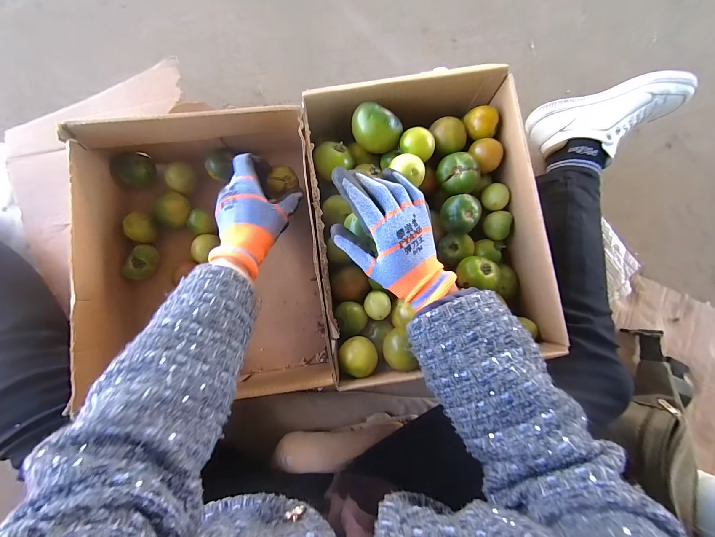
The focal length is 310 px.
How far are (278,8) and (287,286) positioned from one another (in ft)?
1.910

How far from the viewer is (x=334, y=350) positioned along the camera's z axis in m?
0.356

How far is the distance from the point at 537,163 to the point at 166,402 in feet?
1.993

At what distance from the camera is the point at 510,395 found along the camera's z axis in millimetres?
288

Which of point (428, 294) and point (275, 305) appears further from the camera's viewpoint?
point (275, 305)

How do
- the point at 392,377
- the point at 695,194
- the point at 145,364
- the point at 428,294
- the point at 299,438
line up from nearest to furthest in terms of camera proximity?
1. the point at 145,364
2. the point at 428,294
3. the point at 392,377
4. the point at 299,438
5. the point at 695,194

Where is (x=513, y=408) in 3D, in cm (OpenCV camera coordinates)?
(14.3, 12.8, 28.8)

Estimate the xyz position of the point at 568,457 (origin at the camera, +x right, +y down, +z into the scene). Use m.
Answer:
(0.175, 0.157, 0.261)

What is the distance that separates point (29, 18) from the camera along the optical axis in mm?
614

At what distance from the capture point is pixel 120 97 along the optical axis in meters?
0.483

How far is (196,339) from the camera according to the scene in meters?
0.281

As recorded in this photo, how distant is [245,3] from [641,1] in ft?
2.867

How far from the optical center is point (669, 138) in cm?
66.8

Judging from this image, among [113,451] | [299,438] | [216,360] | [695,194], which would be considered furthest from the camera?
[695,194]

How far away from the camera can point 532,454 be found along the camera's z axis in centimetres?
26.8

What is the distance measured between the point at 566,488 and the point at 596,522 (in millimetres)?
23

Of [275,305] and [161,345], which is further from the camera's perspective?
[275,305]

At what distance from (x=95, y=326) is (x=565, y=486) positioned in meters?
0.486

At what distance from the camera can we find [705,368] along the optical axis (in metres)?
0.578

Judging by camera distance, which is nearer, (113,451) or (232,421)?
(113,451)

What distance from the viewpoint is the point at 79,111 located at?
46.9cm

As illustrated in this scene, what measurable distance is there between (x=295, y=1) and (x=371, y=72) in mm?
217

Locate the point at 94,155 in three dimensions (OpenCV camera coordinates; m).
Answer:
(-0.333, -0.143, 0.398)
